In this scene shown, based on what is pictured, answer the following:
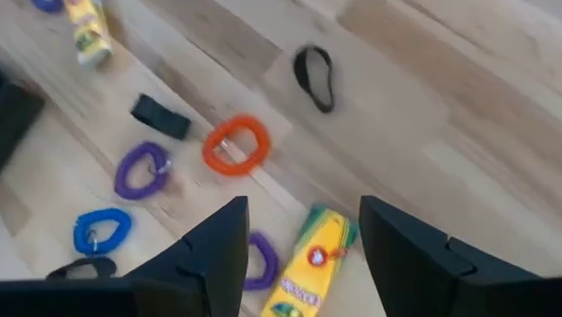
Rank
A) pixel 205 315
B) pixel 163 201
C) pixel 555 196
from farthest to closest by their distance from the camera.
pixel 163 201, pixel 555 196, pixel 205 315

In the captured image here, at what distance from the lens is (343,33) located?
270 mm

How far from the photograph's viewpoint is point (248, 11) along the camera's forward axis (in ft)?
0.95

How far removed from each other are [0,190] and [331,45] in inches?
14.06

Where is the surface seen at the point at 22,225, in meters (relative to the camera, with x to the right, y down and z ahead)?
(-0.255, 0.066, 0.322)

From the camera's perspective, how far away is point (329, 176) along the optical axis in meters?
0.26

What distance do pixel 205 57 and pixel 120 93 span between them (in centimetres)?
9.1

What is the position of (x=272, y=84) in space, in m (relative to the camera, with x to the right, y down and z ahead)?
(-0.007, -0.063, 0.279)

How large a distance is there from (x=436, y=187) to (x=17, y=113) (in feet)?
1.23

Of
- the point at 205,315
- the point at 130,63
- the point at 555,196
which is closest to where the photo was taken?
the point at 205,315

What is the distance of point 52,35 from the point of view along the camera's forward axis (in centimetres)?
33.9

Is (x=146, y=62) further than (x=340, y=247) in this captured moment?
Yes

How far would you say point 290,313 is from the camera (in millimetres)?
241

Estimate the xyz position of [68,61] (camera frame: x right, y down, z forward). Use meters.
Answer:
(-0.217, -0.099, 0.331)

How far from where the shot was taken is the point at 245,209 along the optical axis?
0.319 ft

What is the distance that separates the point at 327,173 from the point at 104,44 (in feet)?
0.78

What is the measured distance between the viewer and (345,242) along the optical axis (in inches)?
9.49

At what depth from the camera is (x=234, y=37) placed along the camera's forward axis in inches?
11.48

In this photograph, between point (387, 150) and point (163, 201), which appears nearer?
point (387, 150)

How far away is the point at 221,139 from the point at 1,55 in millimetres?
281

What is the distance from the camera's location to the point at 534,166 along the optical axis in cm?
23.0

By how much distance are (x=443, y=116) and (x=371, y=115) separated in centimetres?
5.3
